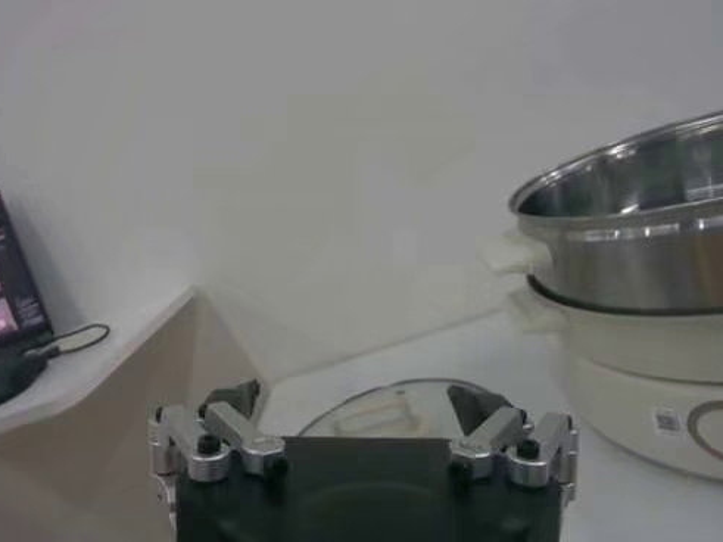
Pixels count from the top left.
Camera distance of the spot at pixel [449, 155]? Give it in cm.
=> 69.6 centimeters
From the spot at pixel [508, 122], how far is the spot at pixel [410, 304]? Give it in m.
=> 0.297 meters
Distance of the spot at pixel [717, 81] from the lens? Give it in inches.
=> 25.2 inches
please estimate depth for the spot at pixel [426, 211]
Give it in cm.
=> 72.0 centimeters
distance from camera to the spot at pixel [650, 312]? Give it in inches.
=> 12.8 inches
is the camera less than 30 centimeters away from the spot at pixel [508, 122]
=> no
